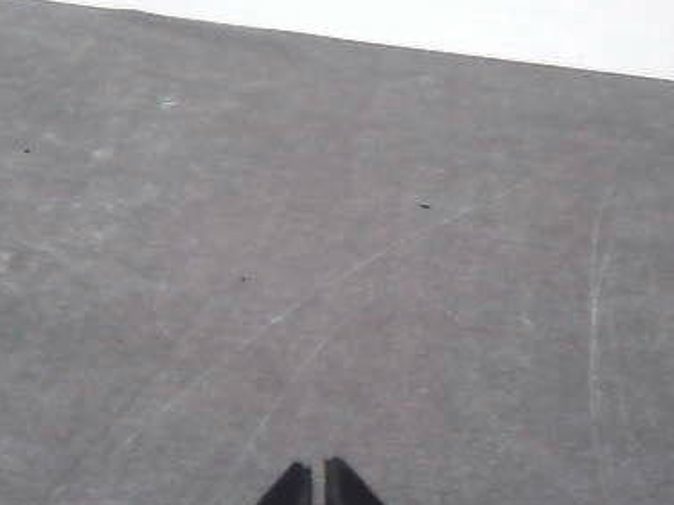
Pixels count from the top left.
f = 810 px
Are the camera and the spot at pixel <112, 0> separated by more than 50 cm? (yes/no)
Yes.
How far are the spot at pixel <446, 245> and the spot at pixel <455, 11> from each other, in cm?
32.6
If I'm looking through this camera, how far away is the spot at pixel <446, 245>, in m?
0.419
